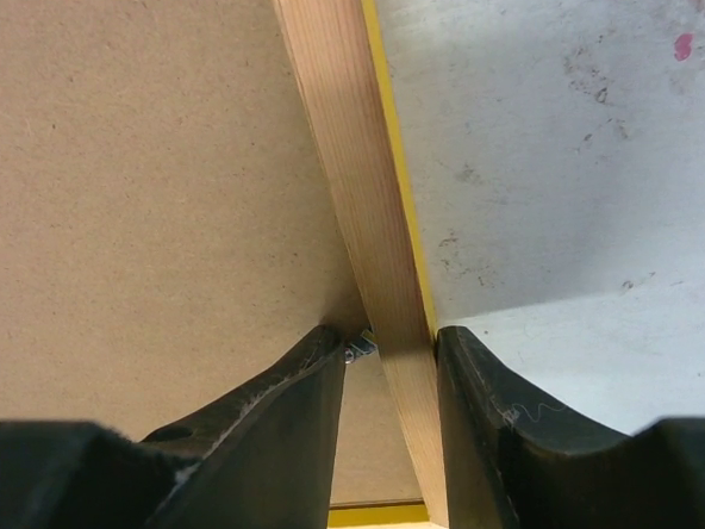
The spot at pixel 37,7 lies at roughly 0.103 meters from the camera.
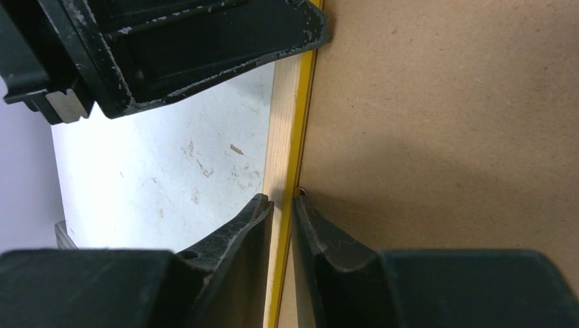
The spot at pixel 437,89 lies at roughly 0.104 meters from the camera.
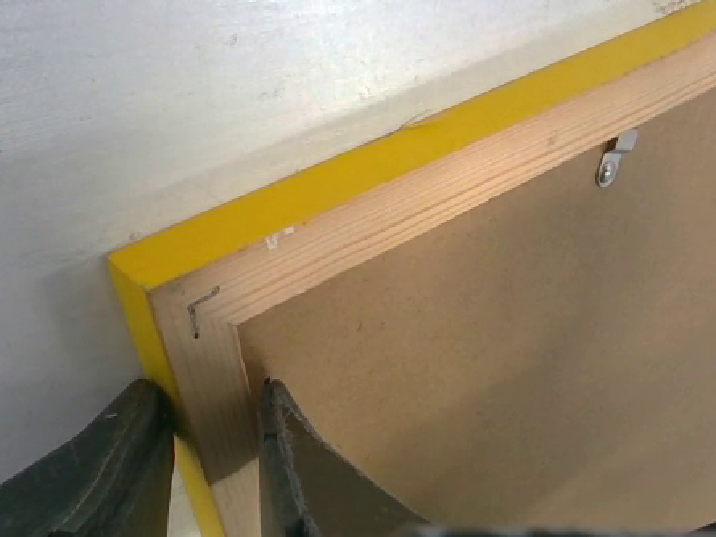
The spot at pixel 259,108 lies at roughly 0.138 meters from the camera.
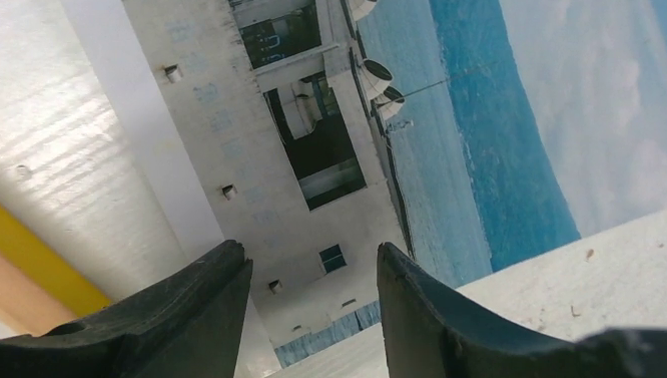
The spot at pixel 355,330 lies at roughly 0.169 meters from the camera.
